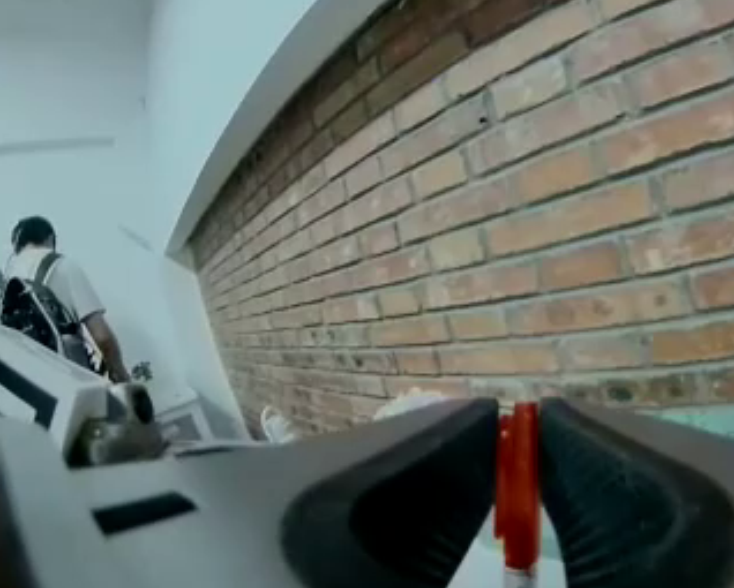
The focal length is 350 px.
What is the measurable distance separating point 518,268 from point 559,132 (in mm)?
188

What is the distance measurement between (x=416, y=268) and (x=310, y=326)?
46.7 cm

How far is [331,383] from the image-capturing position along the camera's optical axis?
0.98 meters

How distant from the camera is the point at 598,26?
25.3 centimetres

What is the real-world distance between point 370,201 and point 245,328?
3.283 ft

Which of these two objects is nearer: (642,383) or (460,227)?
(642,383)

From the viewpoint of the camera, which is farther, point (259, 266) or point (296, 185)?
point (259, 266)

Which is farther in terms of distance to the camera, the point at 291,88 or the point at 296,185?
the point at 296,185

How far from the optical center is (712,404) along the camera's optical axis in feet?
0.88

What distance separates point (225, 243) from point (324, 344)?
74.4 centimetres

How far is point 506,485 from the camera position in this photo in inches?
4.21

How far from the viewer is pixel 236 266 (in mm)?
1381

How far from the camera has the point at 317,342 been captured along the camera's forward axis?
971 millimetres

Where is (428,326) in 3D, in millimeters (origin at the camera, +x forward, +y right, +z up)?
(607, 101, -57)

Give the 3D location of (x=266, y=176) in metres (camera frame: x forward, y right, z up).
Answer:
(0.995, -0.293, 0.314)

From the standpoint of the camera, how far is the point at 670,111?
22.4cm

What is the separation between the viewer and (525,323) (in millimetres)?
447

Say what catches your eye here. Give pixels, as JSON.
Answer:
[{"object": "red-capped marker", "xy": [515, 563]}]
